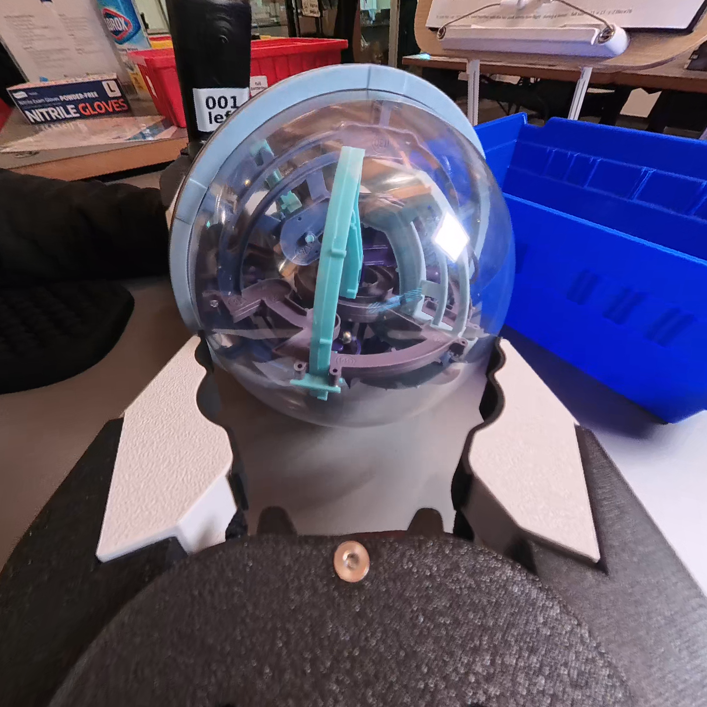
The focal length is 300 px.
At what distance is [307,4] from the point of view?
71.75 inches

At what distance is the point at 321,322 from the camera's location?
9.7cm

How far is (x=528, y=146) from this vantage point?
1.123 ft

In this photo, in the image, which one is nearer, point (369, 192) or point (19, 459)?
point (369, 192)

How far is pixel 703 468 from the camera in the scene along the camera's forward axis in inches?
6.87

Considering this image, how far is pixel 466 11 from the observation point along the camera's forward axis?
0.354 m

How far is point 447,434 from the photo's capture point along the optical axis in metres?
0.194

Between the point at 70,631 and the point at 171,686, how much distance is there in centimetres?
2.1

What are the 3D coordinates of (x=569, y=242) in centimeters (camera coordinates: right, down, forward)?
(12.7, -6.6, 17.5)

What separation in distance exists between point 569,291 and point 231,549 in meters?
0.225

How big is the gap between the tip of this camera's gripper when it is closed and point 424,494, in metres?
0.106

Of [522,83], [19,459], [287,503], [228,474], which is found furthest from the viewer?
[522,83]

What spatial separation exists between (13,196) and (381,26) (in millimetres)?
6798

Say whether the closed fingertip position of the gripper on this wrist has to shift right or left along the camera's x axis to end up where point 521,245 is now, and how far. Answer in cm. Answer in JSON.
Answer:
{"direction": "right", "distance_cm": 11.4}

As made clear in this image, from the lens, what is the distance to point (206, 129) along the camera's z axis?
0.733 feet

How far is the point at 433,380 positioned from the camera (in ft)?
0.390

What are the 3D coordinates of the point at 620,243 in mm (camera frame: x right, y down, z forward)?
(139, -57, 154)

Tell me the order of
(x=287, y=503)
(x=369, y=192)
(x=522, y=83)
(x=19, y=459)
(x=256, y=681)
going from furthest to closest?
(x=522, y=83) → (x=19, y=459) → (x=287, y=503) → (x=369, y=192) → (x=256, y=681)

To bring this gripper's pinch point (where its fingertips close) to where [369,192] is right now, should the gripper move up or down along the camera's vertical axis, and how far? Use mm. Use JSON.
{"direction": "up", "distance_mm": 41}

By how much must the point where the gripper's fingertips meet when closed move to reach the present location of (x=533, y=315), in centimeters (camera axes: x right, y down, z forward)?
(13.6, -1.4, 7.2)

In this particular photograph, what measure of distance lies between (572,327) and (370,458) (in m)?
0.164

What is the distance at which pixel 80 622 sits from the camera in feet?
0.151

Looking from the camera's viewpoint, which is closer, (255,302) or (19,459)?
(255,302)

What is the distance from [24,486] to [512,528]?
0.268 metres

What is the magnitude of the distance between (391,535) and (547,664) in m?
0.131

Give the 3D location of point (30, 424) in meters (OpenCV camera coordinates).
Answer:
(-0.229, 0.051, 0.210)
